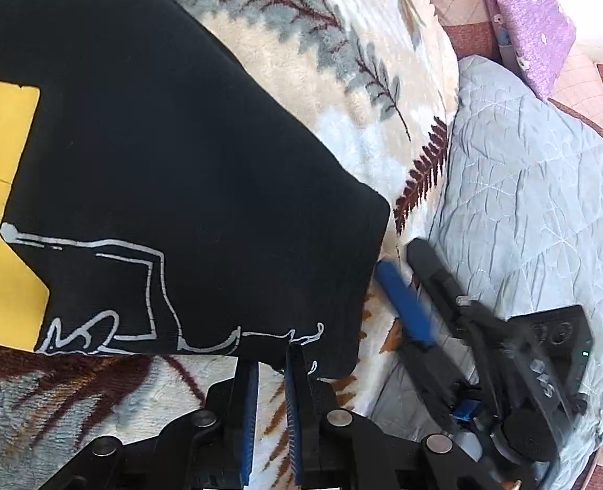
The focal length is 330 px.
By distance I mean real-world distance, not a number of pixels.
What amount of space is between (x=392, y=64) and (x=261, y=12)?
0.478 ft

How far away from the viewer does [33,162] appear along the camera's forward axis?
59 mm

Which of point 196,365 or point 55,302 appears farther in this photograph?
point 196,365

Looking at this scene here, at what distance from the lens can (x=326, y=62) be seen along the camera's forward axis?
6.42 inches

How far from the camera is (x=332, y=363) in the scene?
0.534ft

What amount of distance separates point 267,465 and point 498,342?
0.136 meters

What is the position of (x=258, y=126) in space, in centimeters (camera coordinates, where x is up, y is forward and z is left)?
(4.3, 11.1, 1.5)

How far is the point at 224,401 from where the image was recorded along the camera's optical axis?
0.085m

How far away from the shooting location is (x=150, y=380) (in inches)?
3.92

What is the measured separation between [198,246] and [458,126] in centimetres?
38.8

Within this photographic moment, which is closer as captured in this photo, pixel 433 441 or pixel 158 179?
pixel 433 441

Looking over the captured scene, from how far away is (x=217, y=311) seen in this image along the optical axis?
0.105 m

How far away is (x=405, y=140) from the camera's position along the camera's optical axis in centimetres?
25.8

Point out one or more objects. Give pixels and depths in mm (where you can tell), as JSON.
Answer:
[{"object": "grey quilted pillow", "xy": [534, 199], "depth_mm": 303}, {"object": "purple cloth", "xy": [522, 3]}, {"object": "leaf-patterned blanket", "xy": [312, 30], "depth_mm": 151}]

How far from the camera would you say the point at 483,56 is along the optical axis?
0.391 m

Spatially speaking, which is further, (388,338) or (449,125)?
(449,125)

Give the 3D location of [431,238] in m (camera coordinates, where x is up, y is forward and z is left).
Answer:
(0.008, 0.340, -0.144)

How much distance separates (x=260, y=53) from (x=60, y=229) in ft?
0.368
